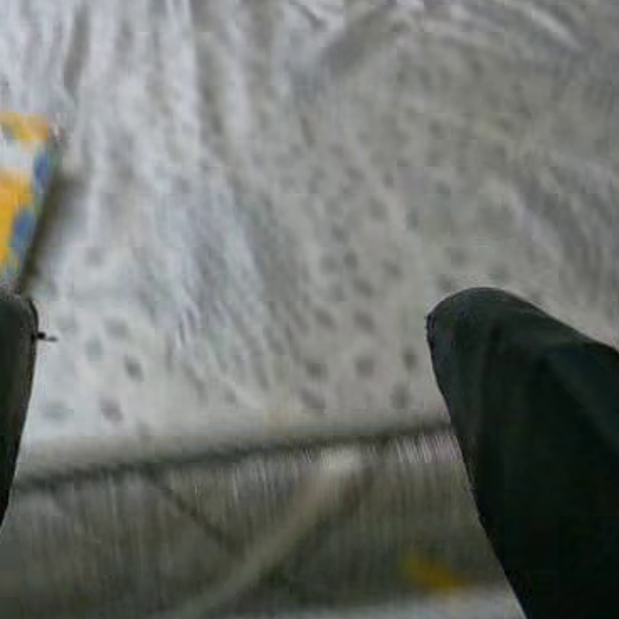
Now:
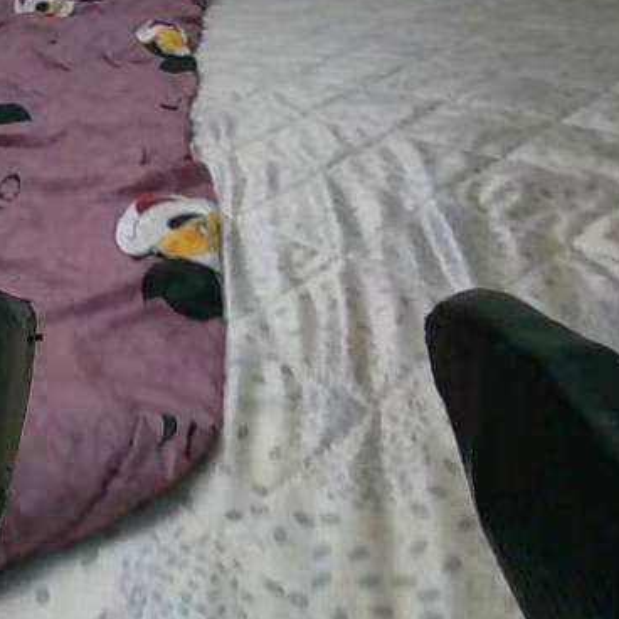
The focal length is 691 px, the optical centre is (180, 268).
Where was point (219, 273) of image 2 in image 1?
out of view
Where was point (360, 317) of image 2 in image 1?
[82, 42]
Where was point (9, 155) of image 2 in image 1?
out of view
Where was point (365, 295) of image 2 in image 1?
[92, 26]
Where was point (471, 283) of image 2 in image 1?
[190, 17]
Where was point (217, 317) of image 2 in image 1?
out of view
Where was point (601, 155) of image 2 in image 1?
out of view
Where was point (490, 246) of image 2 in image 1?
out of view
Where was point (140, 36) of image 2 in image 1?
out of view
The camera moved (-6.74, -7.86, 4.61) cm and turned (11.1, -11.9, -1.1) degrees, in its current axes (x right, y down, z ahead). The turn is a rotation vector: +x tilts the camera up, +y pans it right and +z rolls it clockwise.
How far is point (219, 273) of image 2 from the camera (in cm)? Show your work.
In image 1: out of view, so can't triangulate
Depth by eye ≈ 41.3 cm
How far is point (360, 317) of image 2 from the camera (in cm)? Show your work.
In image 1: (82, 42)
Lens distortion: small
Without the rotation = (82, 42) rotated by (-11.1, 11.9, 1.1) degrees = (231, 184)
Disparity in y = 184 - 317 = -133 px
Pixels from centre = 184 - 268 = -84 px
Depth = (focal length × move down - pixels from centre × move ahead) / disparity = (691 × (-7.86) - (-84) × 4.61) / (-133) = (-5431.26 - (-387.24)) / (-133) = -5044.02 / (-133) = 37.9 cm
